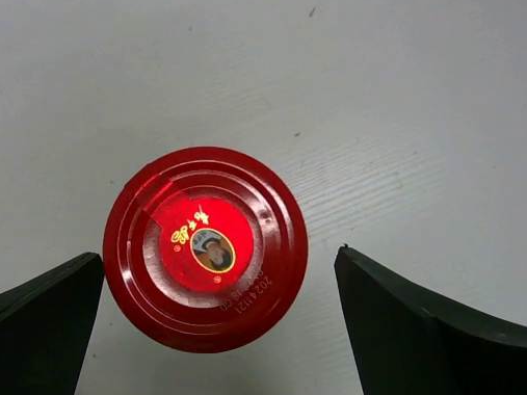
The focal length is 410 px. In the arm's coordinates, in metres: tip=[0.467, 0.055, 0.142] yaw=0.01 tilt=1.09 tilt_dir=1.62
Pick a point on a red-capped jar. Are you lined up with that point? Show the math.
Red-capped jar: at (205, 244)
Spot straight below the gripper: (217, 260)
Gap right in the image ≈ -0.001 m
Gap up in the image ≈ 0.003 m
Image right, in the arm's axes = (cos(yaw), sin(yaw)) = (cos(0.01), sin(0.01)) = (1.000, 0.010)
Image up, in the arm's axes = (-sin(yaw), cos(yaw)) = (-0.010, 1.000)
Move = gap right × image right + gap up × image up = -0.001 × (1.000, 0.010) + 0.003 × (-0.010, 1.000) = (-0.001, 0.003) m
New position = tip + move = (0.467, 0.055) + (-0.001, 0.003) = (0.466, 0.058) m
Distance to move = √((-0.001)² + 0.003²) = 0.003 m
Lined up (within 0.02 m)? 0.003 < 0.02, so yes
